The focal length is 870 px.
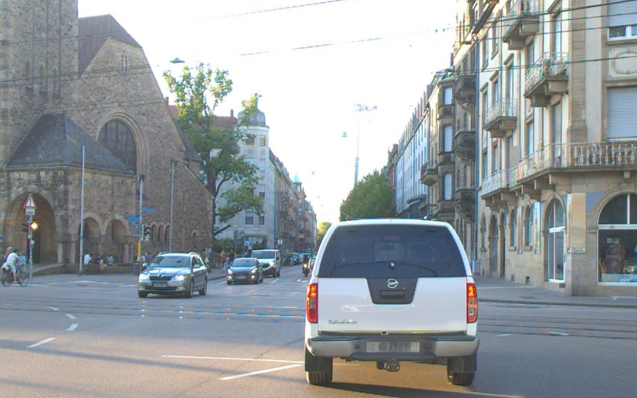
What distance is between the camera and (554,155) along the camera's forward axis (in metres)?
36.5

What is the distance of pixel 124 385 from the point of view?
9880mm

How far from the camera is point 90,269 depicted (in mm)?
56631

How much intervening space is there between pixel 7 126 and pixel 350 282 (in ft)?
185

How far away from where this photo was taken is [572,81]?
109 ft

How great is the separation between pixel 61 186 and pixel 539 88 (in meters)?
34.5

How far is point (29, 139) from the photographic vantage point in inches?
2432

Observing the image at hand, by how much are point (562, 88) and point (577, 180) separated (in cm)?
373

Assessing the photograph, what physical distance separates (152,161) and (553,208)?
4768 centimetres

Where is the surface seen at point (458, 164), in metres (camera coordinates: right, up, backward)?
(10.57, 2.47, -64.81)

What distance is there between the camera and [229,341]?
14671mm

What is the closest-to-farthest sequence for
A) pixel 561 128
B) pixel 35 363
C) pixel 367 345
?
1. pixel 367 345
2. pixel 35 363
3. pixel 561 128

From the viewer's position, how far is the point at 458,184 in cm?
6587

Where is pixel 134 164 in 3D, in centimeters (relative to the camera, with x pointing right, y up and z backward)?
(-1591, 286, -7634)

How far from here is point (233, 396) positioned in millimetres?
9113

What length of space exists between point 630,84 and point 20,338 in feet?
81.2

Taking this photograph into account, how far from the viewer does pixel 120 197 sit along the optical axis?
6238 centimetres

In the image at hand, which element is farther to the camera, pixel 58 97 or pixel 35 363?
pixel 58 97

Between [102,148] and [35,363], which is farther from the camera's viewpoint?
[102,148]

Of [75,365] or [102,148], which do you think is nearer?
[75,365]

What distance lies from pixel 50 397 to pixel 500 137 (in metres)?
40.4

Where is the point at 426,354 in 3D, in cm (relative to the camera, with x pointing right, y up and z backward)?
(103, -142, -819)

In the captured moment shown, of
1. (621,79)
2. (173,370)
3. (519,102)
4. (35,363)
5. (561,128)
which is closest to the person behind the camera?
(173,370)
